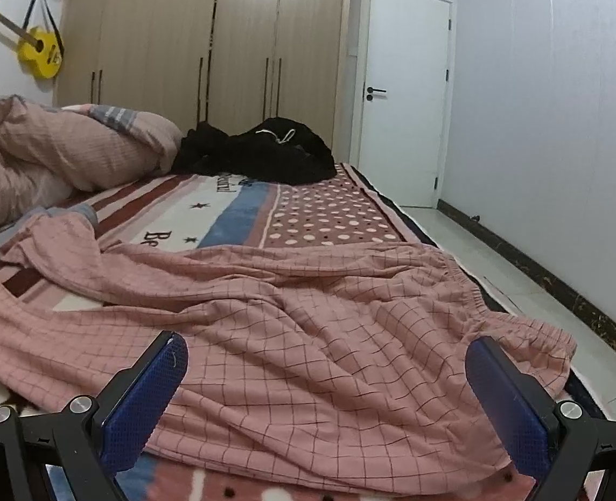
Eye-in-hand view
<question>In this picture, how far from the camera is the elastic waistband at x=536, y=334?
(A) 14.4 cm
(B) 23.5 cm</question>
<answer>B</answer>
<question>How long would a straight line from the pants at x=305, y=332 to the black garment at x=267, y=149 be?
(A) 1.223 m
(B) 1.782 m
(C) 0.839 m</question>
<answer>C</answer>
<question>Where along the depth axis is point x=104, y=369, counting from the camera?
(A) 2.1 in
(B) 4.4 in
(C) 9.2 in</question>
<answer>C</answer>
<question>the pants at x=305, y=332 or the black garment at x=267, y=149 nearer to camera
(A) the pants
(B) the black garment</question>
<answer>A</answer>
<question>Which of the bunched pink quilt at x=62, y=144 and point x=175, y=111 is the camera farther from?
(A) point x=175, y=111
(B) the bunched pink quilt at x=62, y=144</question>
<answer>A</answer>
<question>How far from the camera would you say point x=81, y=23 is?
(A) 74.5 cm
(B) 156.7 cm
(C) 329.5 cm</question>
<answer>B</answer>
